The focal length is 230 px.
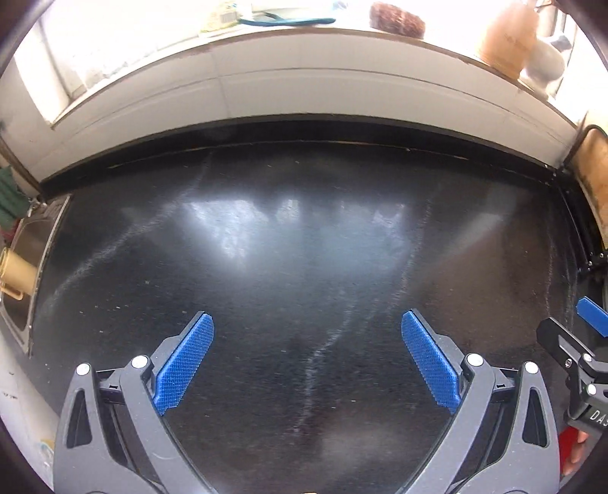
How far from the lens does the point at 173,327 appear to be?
0.213 metres

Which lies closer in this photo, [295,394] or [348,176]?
[295,394]

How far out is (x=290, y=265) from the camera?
24.2cm

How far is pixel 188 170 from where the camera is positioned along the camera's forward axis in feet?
1.036

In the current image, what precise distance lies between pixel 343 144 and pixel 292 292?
23.2 centimetres

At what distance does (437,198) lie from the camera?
277 millimetres

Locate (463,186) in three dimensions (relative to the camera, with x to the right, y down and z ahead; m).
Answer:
(0.243, -0.095, 0.289)

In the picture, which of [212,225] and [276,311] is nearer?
[276,311]

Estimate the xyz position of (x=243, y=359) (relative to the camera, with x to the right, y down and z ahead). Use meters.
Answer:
(-0.058, 0.105, 0.200)

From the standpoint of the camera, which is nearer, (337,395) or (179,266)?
(337,395)

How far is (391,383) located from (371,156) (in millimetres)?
292

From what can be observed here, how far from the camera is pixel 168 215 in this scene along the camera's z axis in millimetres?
279

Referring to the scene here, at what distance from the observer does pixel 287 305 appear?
0.223m

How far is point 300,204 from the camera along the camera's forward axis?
277 mm

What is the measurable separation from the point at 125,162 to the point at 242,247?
1.138 ft

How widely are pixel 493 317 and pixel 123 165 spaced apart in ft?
2.146

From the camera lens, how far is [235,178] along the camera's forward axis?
0.988 feet
